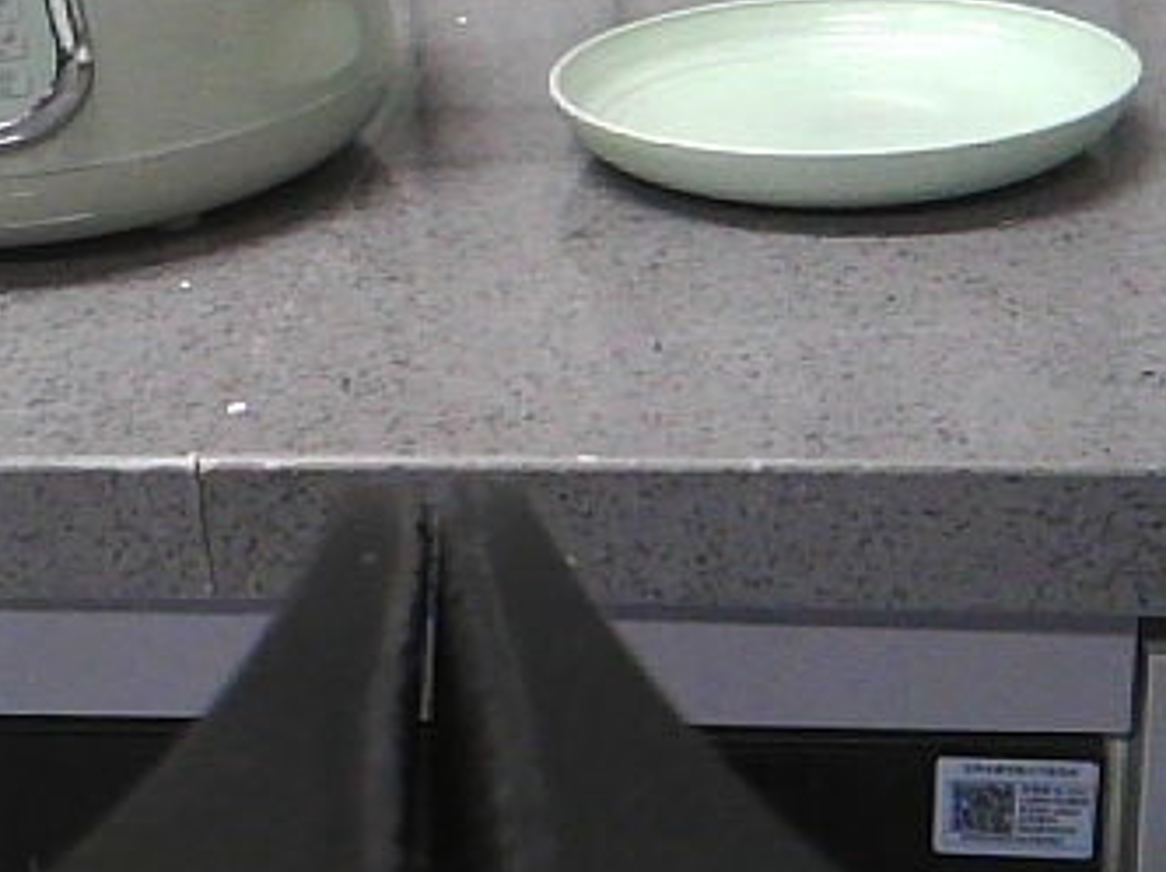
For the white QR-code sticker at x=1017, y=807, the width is 3.9 cm.
